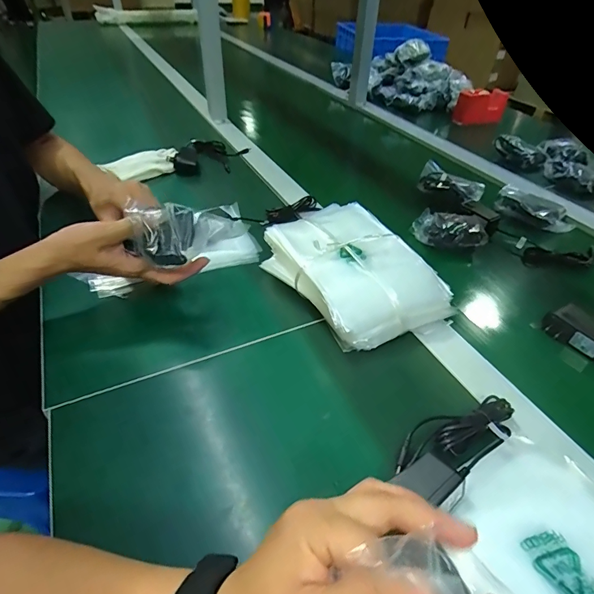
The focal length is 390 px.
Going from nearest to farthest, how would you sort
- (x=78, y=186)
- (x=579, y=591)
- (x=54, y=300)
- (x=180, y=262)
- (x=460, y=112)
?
(x=579, y=591) < (x=180, y=262) < (x=54, y=300) < (x=78, y=186) < (x=460, y=112)

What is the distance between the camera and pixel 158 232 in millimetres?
427

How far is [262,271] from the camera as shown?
0.56m

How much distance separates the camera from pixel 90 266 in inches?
17.30

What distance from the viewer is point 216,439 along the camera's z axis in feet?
1.25

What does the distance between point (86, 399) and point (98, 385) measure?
0.02 m

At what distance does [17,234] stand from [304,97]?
1.31m

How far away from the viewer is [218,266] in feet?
1.91

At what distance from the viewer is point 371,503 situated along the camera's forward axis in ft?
0.66

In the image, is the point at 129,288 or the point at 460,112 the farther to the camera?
the point at 460,112

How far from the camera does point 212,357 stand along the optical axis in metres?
0.45

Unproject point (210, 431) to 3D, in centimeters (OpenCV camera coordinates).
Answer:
(-8.4, 13.1, 38.5)

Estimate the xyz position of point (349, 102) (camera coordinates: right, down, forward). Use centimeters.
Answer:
(16.5, -61.2, 124.1)

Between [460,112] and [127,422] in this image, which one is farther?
[460,112]

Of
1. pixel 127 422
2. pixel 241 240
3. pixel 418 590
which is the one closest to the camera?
pixel 418 590

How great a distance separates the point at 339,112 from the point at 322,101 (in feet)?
0.28

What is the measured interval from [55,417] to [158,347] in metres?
0.12

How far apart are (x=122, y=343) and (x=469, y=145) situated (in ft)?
3.79

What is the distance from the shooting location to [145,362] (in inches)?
17.19

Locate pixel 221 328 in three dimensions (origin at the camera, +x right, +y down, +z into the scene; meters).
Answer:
(-0.092, 0.039, 0.479)

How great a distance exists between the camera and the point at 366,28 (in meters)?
1.11

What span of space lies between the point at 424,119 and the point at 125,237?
42.53 inches

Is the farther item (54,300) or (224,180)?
(224,180)
